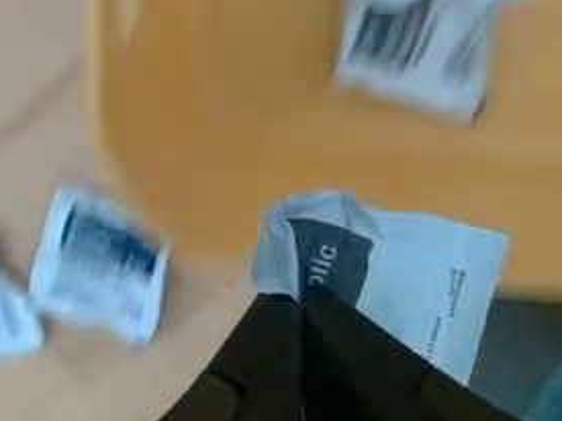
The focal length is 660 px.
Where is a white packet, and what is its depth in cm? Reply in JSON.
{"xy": [99, 260], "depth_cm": 22.7}
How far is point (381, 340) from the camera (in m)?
0.08
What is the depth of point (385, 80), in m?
0.20
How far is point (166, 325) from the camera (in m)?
0.24
